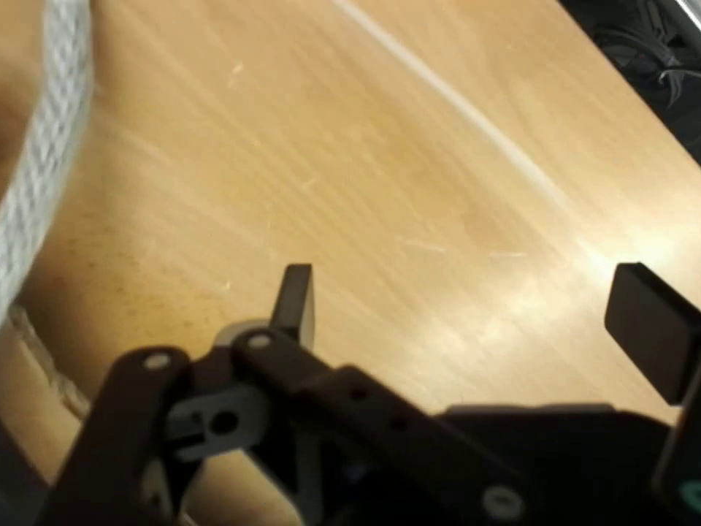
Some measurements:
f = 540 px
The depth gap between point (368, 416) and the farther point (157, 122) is 0.157 metres.
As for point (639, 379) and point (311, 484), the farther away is point (639, 379).
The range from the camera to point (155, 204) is 0.255 metres.
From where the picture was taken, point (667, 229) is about 0.263 metres away.
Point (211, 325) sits 0.279 metres from the camera.
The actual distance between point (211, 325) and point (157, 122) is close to 0.103 metres.
